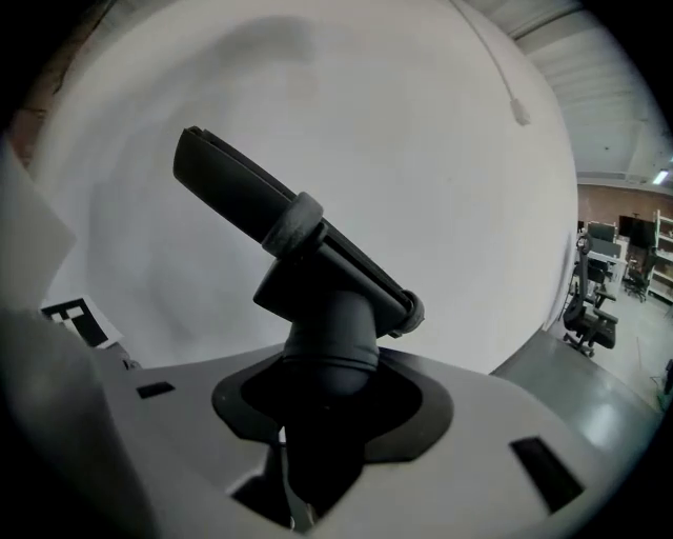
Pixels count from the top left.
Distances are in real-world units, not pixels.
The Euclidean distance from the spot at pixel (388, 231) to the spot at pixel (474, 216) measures 32.5 centimetres.
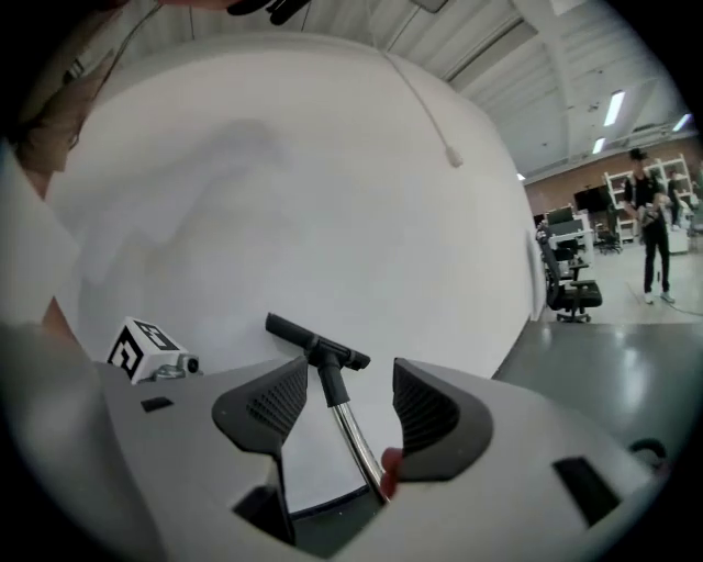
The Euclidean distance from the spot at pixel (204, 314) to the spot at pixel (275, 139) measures 51.1 centimetres.
